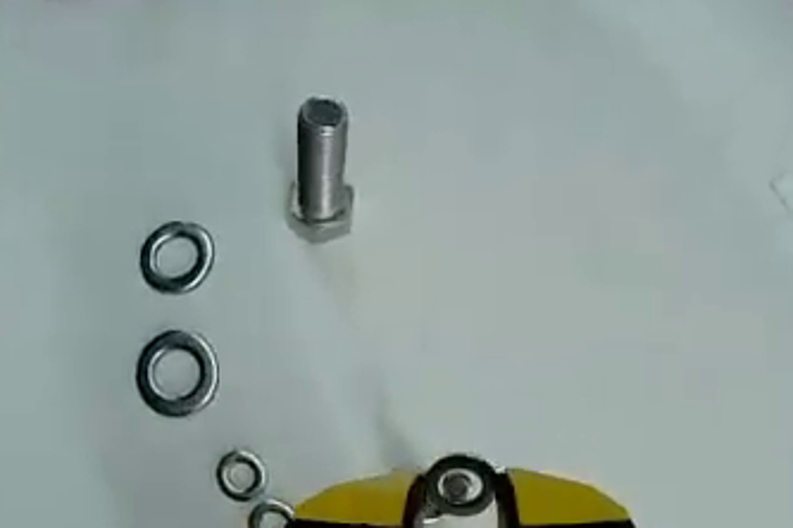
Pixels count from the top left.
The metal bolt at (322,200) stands 7cm high.
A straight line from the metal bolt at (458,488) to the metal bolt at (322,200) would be 13cm long.
